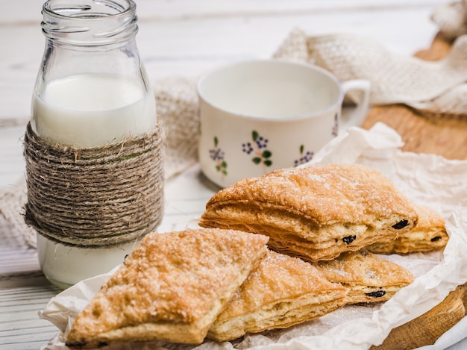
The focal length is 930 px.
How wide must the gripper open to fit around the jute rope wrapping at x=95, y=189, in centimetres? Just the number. 6.7
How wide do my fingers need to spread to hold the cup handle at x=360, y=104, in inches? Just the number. 0.7
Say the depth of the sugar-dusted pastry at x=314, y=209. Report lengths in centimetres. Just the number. 43.3
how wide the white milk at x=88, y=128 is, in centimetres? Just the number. 5.7
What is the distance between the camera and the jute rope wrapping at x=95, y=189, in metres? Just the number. 0.455
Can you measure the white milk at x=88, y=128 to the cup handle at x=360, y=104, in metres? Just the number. 0.231
